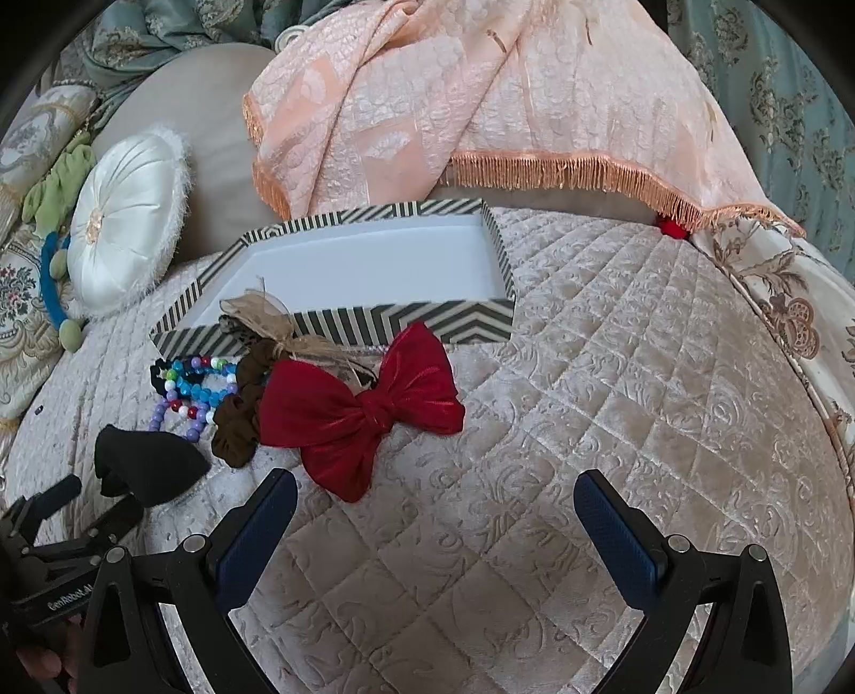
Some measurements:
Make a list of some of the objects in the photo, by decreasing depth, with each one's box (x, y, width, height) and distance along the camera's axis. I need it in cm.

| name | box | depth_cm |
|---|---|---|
| beige cushion | [428, 184, 229, 41] | 42.2 |
| striped box lid | [150, 199, 366, 160] | 21.1 |
| colorful beaded bracelet | [148, 356, 90, 87] | 20.2 |
| beige mesh bow | [220, 281, 154, 112] | 18.4 |
| brown scrunchie | [212, 339, 64, 129] | 16.3 |
| red velvet bow | [258, 322, 207, 180] | 16.0 |

